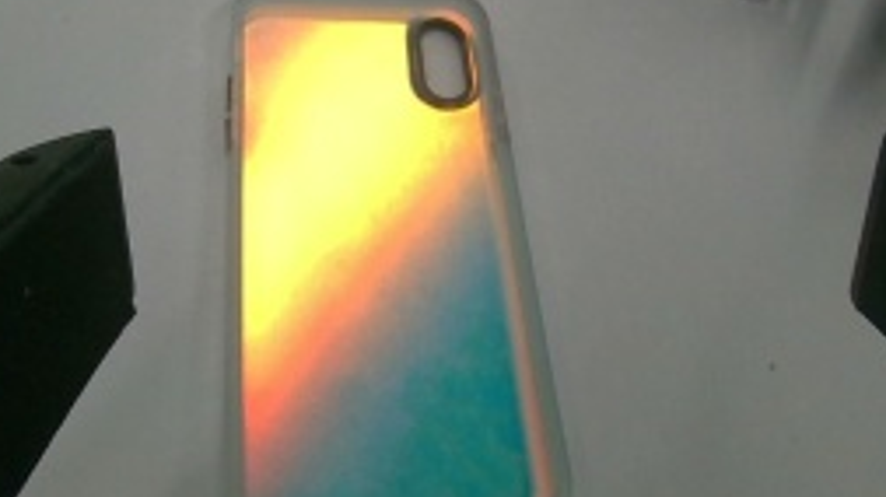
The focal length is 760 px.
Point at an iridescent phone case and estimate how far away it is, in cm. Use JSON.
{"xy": [397, 418], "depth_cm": 17.3}
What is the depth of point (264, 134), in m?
0.20
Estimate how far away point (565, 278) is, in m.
0.20
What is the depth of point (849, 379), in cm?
20.1
